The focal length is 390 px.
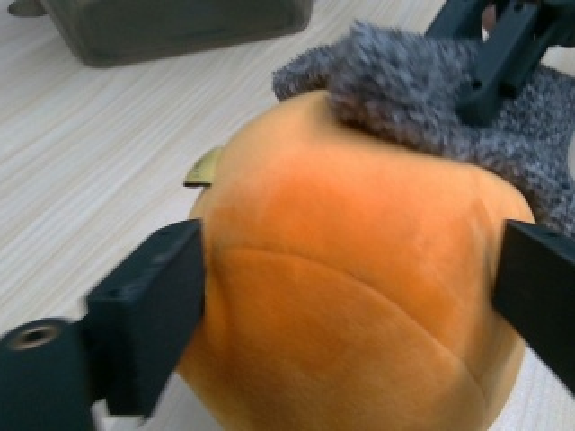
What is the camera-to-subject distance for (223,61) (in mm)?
312

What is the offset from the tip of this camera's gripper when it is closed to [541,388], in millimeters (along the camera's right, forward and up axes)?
(90, 46, -68)

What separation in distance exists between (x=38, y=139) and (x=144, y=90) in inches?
3.01

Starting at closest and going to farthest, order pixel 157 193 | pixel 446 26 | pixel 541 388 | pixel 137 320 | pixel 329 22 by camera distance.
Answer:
pixel 137 320
pixel 446 26
pixel 541 388
pixel 157 193
pixel 329 22

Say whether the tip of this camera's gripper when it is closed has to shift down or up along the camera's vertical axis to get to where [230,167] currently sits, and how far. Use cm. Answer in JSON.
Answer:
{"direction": "up", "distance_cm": 1.8}

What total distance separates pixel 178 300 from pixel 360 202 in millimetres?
47

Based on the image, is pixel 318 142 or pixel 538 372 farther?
pixel 538 372

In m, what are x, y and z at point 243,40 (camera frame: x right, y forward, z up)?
(-0.036, 0.327, 0.146)

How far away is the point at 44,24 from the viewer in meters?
0.356

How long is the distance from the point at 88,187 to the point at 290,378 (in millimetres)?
199

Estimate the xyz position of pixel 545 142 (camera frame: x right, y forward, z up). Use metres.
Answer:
(0.084, 0.120, 0.024)

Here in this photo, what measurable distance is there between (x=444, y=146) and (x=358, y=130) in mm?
24

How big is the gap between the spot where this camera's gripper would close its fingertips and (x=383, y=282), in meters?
0.033

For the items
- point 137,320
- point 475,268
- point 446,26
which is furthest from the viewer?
point 446,26

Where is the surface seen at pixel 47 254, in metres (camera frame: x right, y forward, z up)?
(-0.124, 0.209, -0.020)

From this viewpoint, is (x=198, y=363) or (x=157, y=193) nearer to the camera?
(x=198, y=363)

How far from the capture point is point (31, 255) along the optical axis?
0.685 ft

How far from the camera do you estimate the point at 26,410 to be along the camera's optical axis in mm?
48

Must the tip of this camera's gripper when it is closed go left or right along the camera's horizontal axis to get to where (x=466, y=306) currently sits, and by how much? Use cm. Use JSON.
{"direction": "right", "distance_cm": 2.1}

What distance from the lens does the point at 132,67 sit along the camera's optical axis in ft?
1.022

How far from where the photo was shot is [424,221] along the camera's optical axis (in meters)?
0.094

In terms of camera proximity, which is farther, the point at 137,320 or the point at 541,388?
the point at 541,388

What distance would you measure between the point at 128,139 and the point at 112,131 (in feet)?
0.047

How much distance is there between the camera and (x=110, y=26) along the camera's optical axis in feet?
0.951

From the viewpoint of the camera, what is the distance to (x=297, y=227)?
0.272 feet

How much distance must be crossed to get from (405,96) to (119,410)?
9.1 centimetres

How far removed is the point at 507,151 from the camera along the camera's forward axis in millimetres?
109
